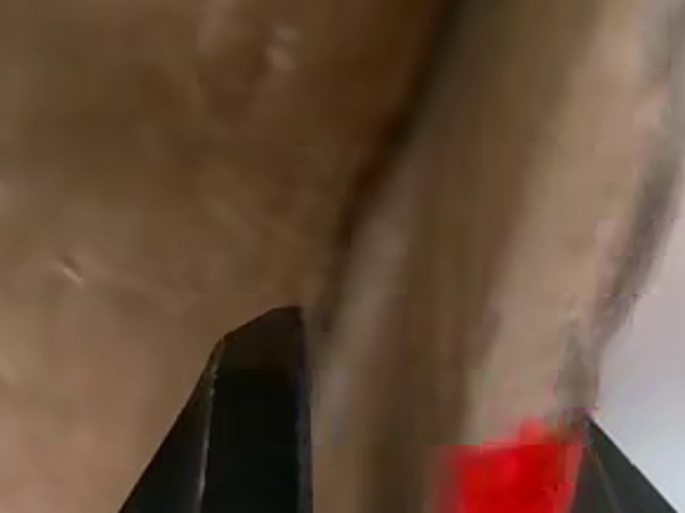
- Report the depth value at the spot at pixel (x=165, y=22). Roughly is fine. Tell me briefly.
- About 80 mm from the camera.
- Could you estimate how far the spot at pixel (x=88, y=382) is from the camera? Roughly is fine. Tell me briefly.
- It's 97 mm away.
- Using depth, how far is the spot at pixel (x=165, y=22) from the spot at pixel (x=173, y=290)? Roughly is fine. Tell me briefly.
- Roughly 30 mm in a straight line.
